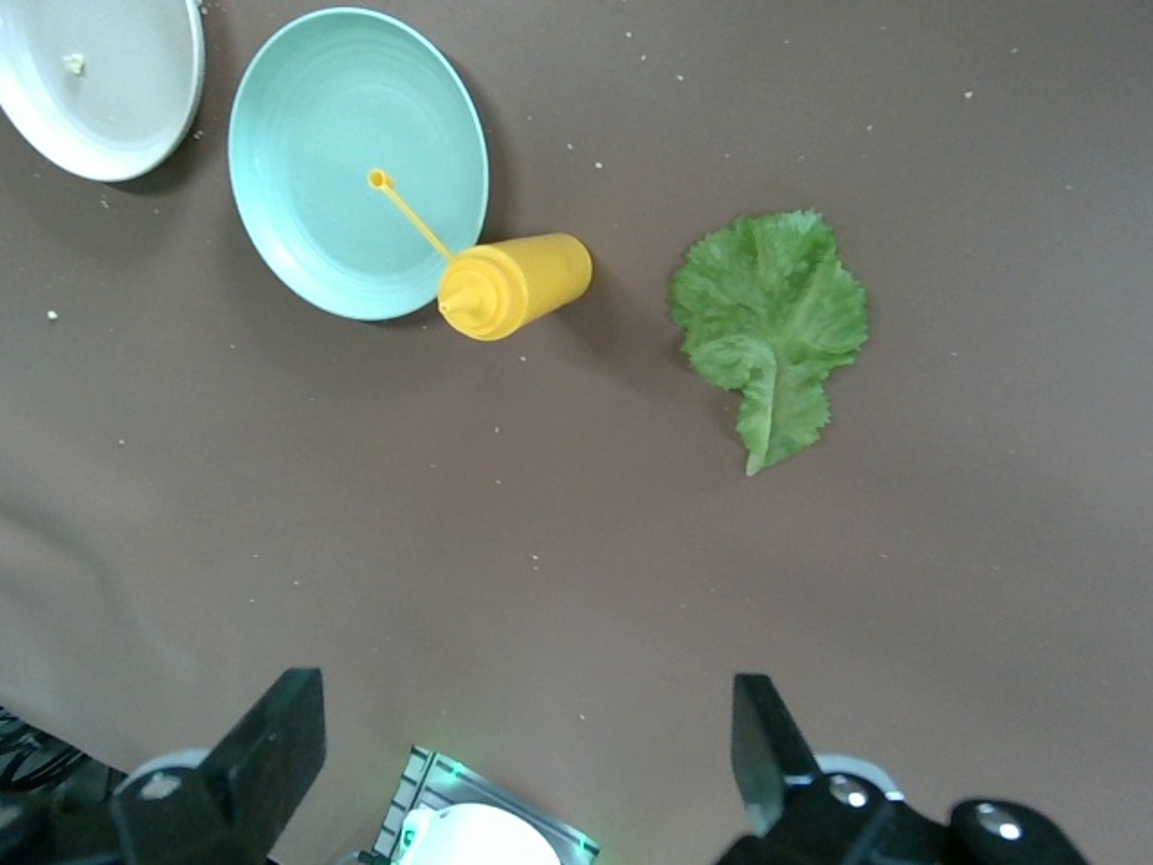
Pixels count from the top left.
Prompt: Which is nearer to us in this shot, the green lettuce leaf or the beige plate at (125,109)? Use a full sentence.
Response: Of the two, the green lettuce leaf and the beige plate at (125,109), the one nearest the camera is the green lettuce leaf.

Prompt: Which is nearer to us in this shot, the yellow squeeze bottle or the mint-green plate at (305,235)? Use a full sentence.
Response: Of the two, the yellow squeeze bottle and the mint-green plate at (305,235), the one nearest the camera is the yellow squeeze bottle.

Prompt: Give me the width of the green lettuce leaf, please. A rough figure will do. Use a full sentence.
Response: A grasp on the green lettuce leaf requires a jaw opening of about 11 centimetres.

